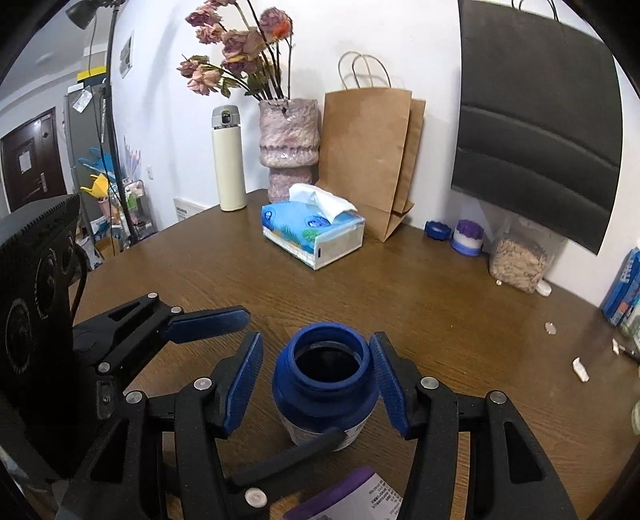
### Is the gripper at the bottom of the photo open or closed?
Open

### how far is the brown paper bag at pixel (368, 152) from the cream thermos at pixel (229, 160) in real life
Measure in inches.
about 11.4 inches

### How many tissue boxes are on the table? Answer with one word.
One

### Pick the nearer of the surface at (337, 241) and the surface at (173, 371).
the surface at (173, 371)

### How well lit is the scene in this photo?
The scene is brightly and clearly lit.

